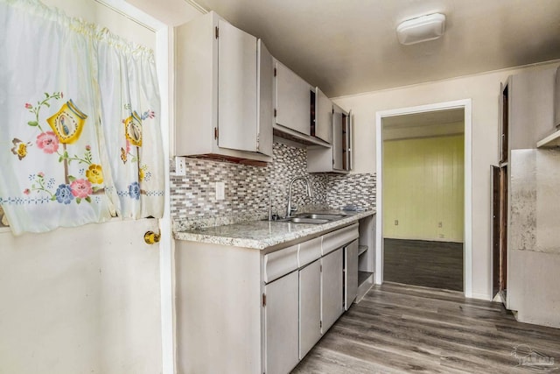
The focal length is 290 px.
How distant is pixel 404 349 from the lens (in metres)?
2.04

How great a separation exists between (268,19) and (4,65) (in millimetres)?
1505

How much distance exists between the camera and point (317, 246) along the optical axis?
196 cm

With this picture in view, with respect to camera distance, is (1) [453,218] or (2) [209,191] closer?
(2) [209,191]

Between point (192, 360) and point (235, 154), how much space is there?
3.97 feet

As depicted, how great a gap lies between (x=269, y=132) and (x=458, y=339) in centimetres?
209

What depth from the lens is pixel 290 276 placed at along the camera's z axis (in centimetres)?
166

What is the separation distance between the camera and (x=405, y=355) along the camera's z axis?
1970 millimetres

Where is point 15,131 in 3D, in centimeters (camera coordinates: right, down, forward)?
(-98, -20, 107)

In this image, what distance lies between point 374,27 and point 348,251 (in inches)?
70.2

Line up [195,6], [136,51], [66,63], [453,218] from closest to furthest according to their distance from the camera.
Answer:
[66,63], [136,51], [195,6], [453,218]

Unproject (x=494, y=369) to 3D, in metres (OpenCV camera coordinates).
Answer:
(1.35, 1.14, 1.81)

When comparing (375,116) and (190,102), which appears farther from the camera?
(375,116)

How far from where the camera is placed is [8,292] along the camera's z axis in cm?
108

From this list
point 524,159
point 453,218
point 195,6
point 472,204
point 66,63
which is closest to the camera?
point 66,63

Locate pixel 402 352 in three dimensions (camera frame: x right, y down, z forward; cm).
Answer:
(85, 114, 200)

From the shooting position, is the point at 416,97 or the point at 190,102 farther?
the point at 416,97

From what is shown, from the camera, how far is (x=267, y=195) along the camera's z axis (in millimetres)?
2561

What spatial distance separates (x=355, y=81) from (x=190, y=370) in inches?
119

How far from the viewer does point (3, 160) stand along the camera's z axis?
1047 millimetres

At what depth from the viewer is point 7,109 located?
1054mm

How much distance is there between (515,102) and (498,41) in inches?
21.7

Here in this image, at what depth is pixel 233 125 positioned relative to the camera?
169 centimetres
